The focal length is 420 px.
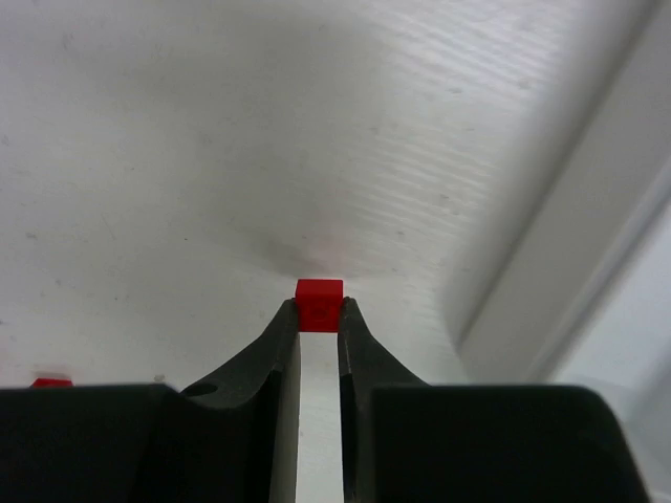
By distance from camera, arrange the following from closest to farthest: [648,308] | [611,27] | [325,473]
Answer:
[611,27] → [648,308] → [325,473]

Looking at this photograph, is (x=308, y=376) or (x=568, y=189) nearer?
(x=568, y=189)

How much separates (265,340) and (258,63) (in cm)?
8.6

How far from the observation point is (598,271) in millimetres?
113

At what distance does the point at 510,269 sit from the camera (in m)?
0.156

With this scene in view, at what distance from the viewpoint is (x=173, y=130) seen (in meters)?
0.138

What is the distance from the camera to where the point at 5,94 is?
0.134 meters

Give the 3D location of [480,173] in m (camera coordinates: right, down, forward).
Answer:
(0.050, -0.028, 0.145)

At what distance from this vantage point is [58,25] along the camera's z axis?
12.5 centimetres

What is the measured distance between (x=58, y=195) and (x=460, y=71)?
0.146 meters

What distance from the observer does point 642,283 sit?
0.155 m

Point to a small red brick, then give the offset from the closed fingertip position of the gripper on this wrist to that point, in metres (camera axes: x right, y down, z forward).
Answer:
[319,292], offset (-0.001, -0.006, -0.010)

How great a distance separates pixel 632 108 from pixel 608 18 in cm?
3.0

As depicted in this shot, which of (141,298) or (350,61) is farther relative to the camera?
(141,298)

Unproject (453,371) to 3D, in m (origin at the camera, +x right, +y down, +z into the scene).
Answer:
(0.051, 0.052, 0.183)

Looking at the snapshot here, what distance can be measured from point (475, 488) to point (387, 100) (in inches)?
4.90

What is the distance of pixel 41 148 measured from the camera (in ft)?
0.463

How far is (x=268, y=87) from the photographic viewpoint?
133 mm
